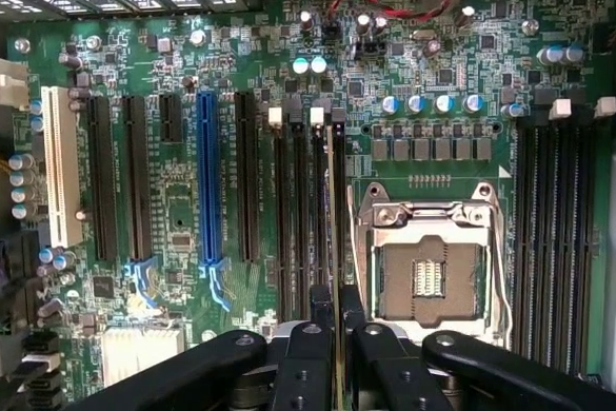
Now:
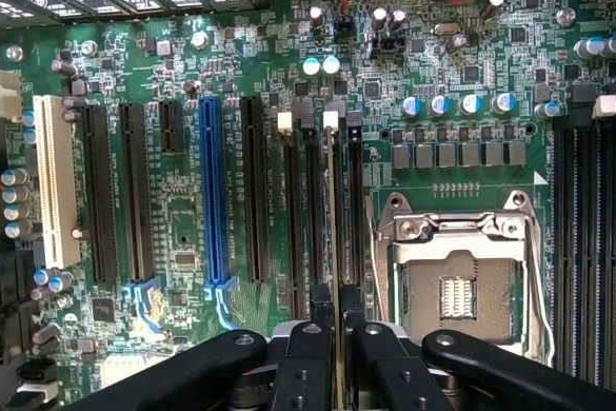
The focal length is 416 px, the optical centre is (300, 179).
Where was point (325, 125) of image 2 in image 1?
[312, 120]
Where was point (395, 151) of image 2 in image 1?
[375, 144]
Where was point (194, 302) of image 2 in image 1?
[188, 281]
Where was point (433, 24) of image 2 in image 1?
[412, 30]
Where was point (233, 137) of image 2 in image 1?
[227, 129]
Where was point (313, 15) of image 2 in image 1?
[303, 18]
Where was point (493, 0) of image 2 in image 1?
[465, 10]
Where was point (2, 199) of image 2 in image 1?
[10, 182]
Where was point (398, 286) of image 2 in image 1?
[375, 267]
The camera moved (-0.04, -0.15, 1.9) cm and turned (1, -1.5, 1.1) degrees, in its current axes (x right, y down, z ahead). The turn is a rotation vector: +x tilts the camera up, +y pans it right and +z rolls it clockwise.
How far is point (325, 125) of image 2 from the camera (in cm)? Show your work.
Same point in image 1: (312, 120)
Lens distortion: small
Corrected for the turn = (312, 120) rotated by (-1, 1.5, -1.1) degrees = (322, 127)
Parallax in x = 322 - 325 = -3 px, too small to triangulate
Estimated depth ≈ 18.1 cm
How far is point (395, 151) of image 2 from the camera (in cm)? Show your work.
Same point in image 1: (375, 144)
Lens distortion: small
Corrected for the turn = (375, 144) rotated by (-1, 1.5, -1.1) degrees = (386, 150)
Parallax in x = 386 - 395 = -9 px, too small to triangulate
Estimated depth ≈ 19.3 cm
